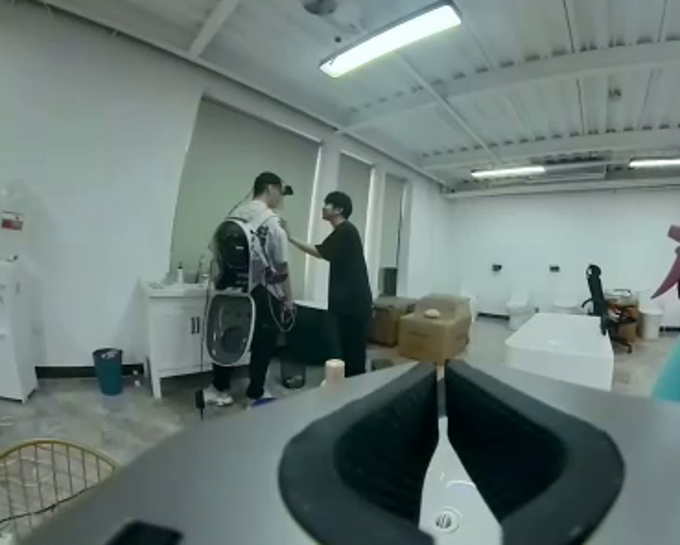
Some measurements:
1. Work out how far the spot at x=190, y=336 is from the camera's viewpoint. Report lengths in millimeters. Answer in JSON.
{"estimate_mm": 2135}
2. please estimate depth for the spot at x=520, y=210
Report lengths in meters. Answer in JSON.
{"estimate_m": 3.908}
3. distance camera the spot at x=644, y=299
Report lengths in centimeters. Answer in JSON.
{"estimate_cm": 260.3}
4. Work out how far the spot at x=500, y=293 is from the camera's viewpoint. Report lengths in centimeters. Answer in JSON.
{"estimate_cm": 427.1}
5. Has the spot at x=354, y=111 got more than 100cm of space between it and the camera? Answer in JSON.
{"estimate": true}
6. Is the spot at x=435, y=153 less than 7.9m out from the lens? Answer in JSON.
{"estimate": true}
